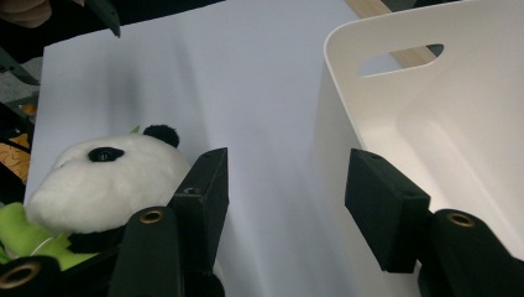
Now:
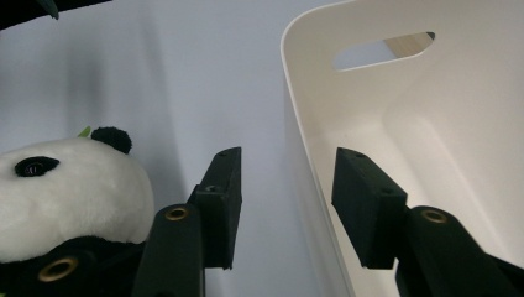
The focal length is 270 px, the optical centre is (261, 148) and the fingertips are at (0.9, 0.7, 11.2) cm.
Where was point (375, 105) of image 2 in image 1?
[390, 109]
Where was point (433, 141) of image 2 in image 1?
[444, 143]
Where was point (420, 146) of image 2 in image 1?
[433, 148]
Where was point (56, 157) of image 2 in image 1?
[120, 148]
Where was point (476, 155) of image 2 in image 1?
[486, 155]
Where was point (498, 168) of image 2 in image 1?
[508, 167]
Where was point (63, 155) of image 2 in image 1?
[127, 146]
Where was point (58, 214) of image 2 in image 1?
[130, 193]
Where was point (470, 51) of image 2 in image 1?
[472, 59]
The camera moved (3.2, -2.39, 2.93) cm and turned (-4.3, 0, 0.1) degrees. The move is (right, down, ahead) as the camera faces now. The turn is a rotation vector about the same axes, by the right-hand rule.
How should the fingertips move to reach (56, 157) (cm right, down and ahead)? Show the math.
Same point in image 1: (120, 148)
Lens distortion: small
With the camera's turn undone = (120, 148) rotated by (4.3, 0, -0.1) degrees = (120, 128)
Disparity in x = 120 − 56 = 64 px
Pixels from centre = 120 − 261 = -141 px
Depth = (focal length × move right − pixels from centre × move ahead) / disparity = (270 × 3.2 − (-141) × 2.93) / 64 = (864 − (-413.13)) / 64 = 1277.13 / 64 = 20.0 cm
Right of the camera ≈ -15.4 cm
Down from the camera ≈ 0.7 cm
Offset = (right, down, depth) − fingertips = (-15.4, 0.7, 20.0) − (0.9, 0.7, 11.2) = (-16.3, 0.0, 8.8) cm
Between the fingers? no
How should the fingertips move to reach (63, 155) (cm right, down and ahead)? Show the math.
Same point in image 1: (127, 146)
Lens distortion: small
With the camera's turn undone = (127, 146) rotated by (4.3, 0, -0.1) degrees = (127, 126)
Disparity in x = 127 − 63 = 64 px
Pixels from centre = 127 − 261 = -134 px
Depth = (focal length × move right − pixels from centre × move ahead) / disparity = (270 × 3.2 − (-134) × 2.93) / 64 = (864 − (-392.62)) / 64 = 1256.62 / 64 = 19.6 cm
Right of the camera ≈ -14.6 cm
Down from the camera ≈ 0.5 cm
Offset = (right, down, depth) − fingertips = (-14.6, 0.5, 19.6) − (0.9, 0.7, 11.2) = (-15.5, -0.2, 8.4) cm
Between the fingers? no
